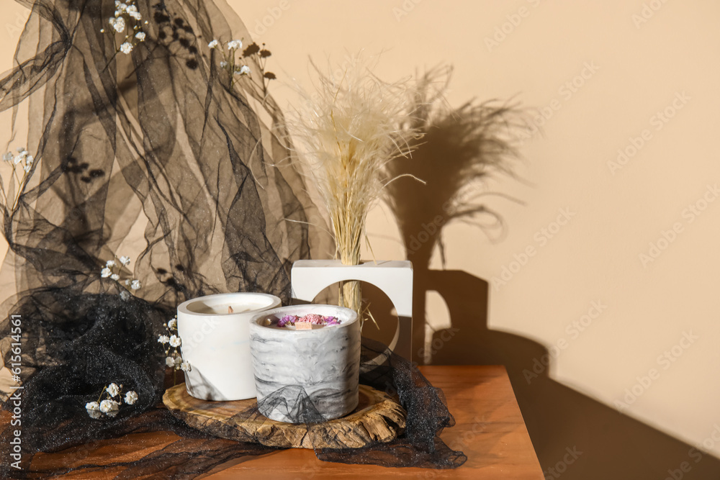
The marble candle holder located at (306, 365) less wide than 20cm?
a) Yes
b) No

a) Yes

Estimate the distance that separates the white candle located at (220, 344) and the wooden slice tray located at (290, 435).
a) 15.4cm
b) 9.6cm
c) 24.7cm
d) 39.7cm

b) 9.6cm

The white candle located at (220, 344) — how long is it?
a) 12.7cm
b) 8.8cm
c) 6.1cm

b) 8.8cm

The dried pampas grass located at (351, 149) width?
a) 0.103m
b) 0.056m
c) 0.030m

a) 0.103m

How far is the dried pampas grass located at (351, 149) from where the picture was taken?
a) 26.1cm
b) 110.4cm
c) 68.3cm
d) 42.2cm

c) 68.3cm

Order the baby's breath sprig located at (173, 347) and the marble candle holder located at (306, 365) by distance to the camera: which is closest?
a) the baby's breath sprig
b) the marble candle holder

b) the marble candle holder

